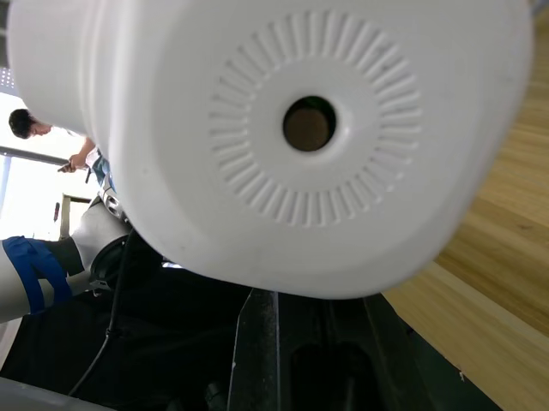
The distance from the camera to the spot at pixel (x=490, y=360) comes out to 22 centimetres.
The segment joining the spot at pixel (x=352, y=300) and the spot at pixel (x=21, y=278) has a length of 30 centimetres.
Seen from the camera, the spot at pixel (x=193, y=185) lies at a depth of 5 centimetres.
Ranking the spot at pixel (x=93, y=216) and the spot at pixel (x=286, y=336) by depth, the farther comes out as the spot at pixel (x=93, y=216).
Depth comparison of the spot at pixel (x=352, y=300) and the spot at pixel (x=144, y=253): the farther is the spot at pixel (x=144, y=253).
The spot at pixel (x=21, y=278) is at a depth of 27 centimetres.
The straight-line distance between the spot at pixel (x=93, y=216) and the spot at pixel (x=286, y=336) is 31 centimetres.
